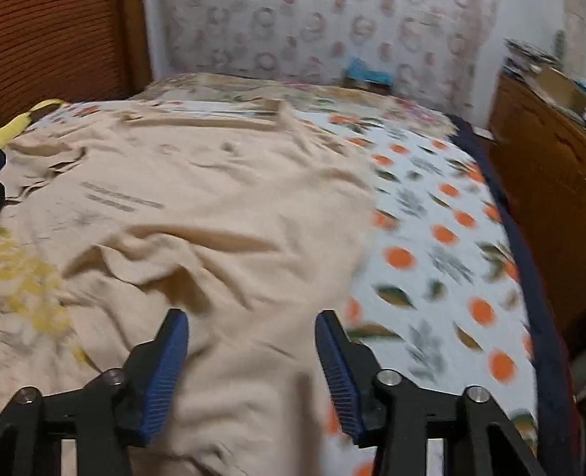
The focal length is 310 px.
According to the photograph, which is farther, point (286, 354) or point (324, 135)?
point (324, 135)

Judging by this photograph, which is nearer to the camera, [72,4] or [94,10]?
[72,4]

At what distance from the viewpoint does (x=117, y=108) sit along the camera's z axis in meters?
0.404

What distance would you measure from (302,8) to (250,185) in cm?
189.1

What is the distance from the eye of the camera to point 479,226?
261mm

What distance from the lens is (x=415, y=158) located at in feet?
1.116

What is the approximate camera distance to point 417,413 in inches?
2.65

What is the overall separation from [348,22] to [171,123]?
177.6 centimetres

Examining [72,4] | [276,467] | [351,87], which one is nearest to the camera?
[276,467]

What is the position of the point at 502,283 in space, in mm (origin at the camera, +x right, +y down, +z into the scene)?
(170, 36, 211)

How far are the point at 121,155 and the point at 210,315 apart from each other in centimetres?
24.3

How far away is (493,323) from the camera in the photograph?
0.183 meters

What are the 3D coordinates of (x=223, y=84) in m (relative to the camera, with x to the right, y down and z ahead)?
(-0.291, -0.685, 1.265)

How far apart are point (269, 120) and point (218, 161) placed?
9.5 cm

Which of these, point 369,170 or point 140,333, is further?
point 369,170

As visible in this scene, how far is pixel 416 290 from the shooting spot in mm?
200

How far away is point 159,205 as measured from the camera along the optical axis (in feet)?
0.840

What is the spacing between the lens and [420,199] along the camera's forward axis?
0.283m

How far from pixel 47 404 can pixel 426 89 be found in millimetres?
2170

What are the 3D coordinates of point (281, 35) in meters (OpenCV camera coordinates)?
(-0.037, -1.293, 1.719)

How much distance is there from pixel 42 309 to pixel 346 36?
2050 millimetres

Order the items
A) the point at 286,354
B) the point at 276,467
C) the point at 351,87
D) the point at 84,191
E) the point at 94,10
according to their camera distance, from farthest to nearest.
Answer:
the point at 351,87 > the point at 94,10 > the point at 84,191 > the point at 286,354 > the point at 276,467

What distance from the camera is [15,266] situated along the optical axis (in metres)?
0.188
